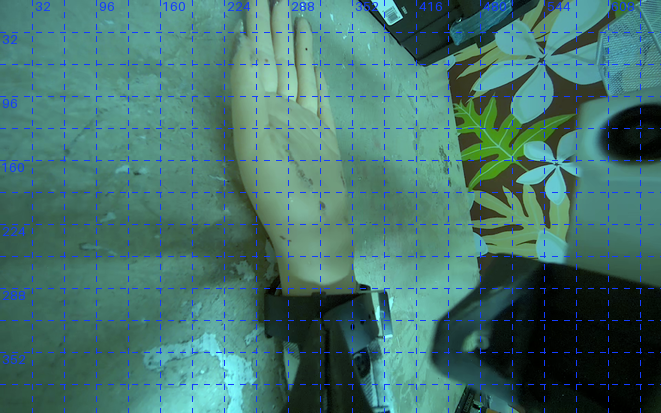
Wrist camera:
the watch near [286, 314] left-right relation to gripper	Left
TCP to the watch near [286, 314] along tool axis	0.7 inches
